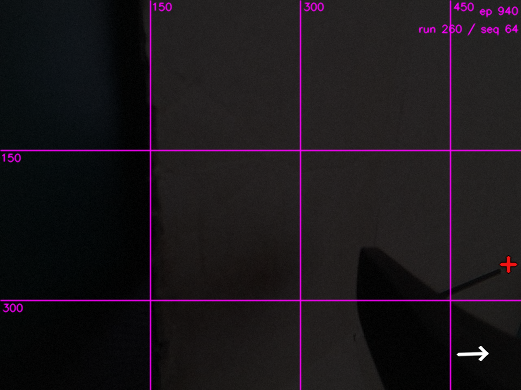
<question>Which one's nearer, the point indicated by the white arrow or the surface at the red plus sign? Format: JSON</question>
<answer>{"answer": "point indicated by the white arrow"}</answer>
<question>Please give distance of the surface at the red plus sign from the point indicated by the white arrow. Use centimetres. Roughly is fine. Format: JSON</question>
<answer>{"answer_cm": 23}</answer>
